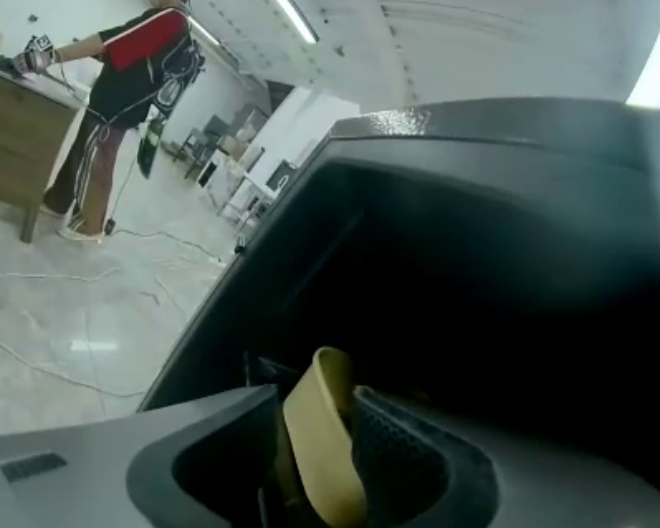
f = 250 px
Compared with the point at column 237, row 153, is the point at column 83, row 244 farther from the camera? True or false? False.
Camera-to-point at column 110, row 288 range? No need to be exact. 1.1 meters.
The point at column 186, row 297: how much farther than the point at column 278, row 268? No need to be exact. 1.4 meters.
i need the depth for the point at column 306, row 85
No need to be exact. 4.0 meters.
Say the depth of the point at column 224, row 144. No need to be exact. 4.3 meters.
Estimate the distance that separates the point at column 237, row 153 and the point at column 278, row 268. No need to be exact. 5.1 meters.
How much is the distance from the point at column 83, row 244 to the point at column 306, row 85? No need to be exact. 4.3 meters.
